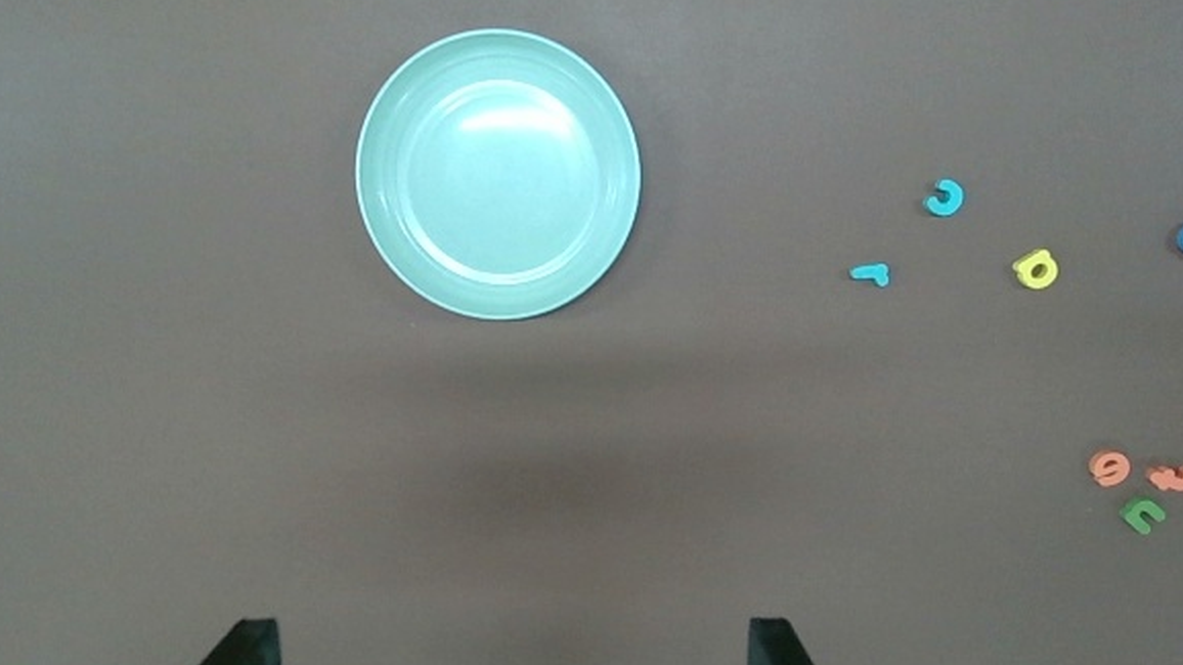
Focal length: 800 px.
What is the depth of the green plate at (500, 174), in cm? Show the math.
Actual size ≈ 19.7 cm
Edge pixels: (498, 29), (498, 318)
Size in pixels = 318 - 29 = 289 px
Depth = focal length * actual size / size in pixels = 800 * 19.7 / 289 = 54.5 cm
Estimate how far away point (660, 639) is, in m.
0.632
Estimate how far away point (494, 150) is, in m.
0.560
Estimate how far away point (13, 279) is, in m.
0.603
